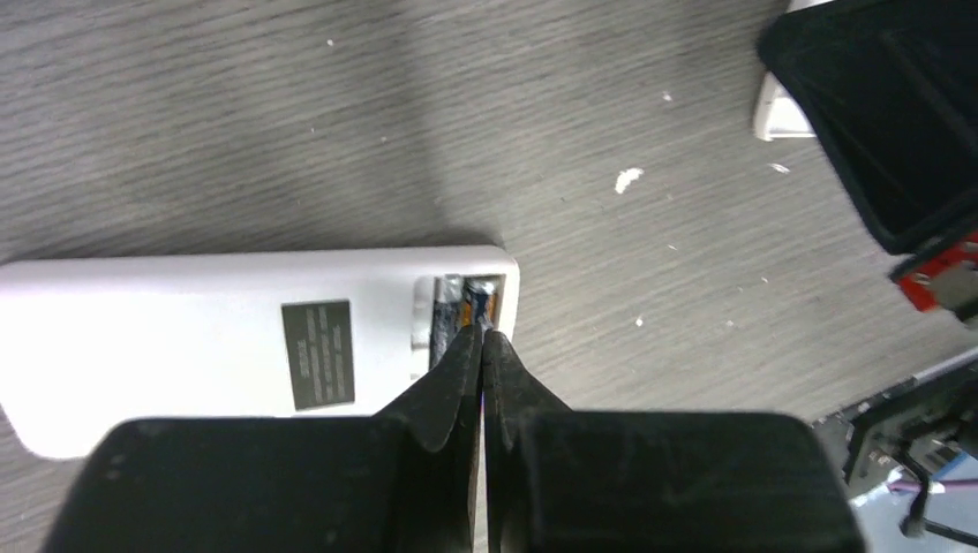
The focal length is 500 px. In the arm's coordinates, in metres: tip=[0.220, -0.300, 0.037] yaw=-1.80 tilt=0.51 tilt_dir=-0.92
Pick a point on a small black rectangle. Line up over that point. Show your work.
Small black rectangle: at (317, 322)
Spot straight below the gripper: (458, 305)
Gap right in the image ≈ -0.044 m
Gap up in the image ≈ 0.013 m, ignoring height (the point only appears below the landing spot because of the viewpoint)
Image right, in the arm's axes = (cos(yaw), sin(yaw)) = (cos(-1.80), sin(-1.80)) = (-0.227, -0.974)
Image up, in the arm's axes = (-sin(yaw), cos(yaw)) = (0.974, -0.227)
Move = gap right × image right + gap up × image up = -0.044 × (-0.227, -0.974) + 0.013 × (0.974, -0.227) = (0.023, 0.040) m
New position = tip + move = (0.220, -0.300) + (0.023, 0.040) = (0.243, -0.260) m
Length of the move = √(0.023² + 0.040²) = 0.046 m
Lined up before the move (within 0.02 m)? 0.046 ≥ 0.02, so no
